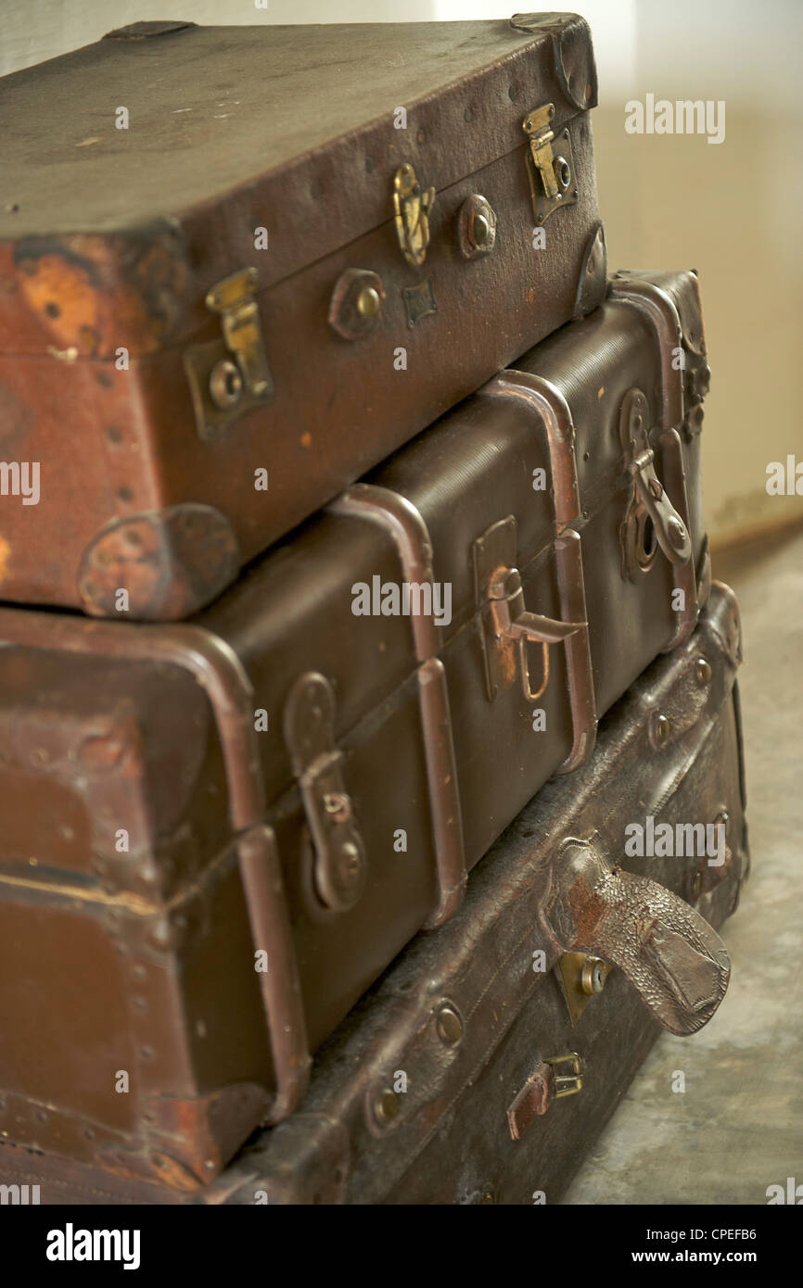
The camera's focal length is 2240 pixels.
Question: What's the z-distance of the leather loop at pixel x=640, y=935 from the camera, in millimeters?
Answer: ~1067 millimeters

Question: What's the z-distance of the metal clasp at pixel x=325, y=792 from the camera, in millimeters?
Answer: ~893 millimeters

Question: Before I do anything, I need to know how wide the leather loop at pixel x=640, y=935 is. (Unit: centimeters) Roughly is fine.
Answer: ~4 centimeters

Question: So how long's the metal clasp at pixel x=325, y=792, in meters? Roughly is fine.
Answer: ~0.09 meters

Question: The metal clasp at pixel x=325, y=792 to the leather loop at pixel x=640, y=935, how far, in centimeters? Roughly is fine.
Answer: ~24 centimeters

